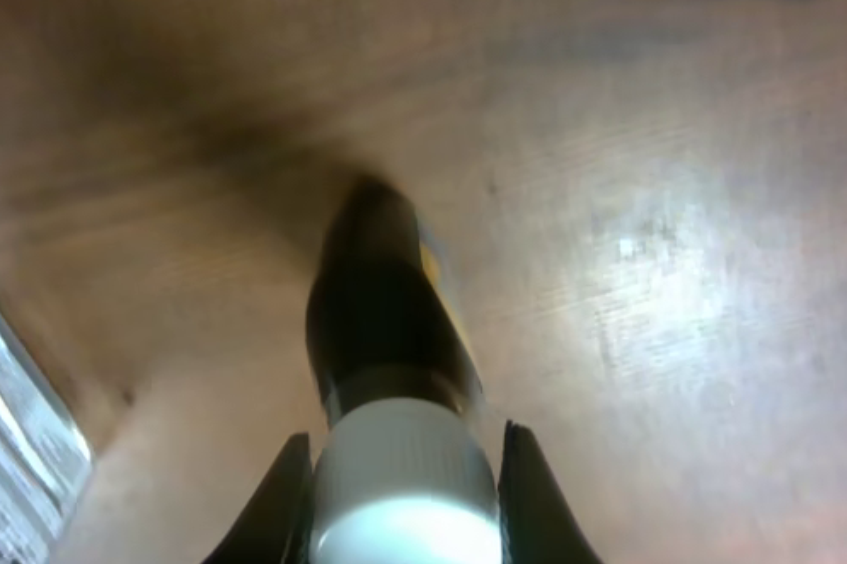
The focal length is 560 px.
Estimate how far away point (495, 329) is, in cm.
19.6
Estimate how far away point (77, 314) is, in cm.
18.8
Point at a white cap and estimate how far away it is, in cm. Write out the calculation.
Location: (404, 477)
Opposite edges: (316, 484), (493, 484)
Span in the image = 493 - 316 = 177 px
Real span ~ 2.4 cm
Depth = focal length * real span / span in the image = 560 * 2.4 / 177 = 7.6 cm
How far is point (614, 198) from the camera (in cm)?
17.6
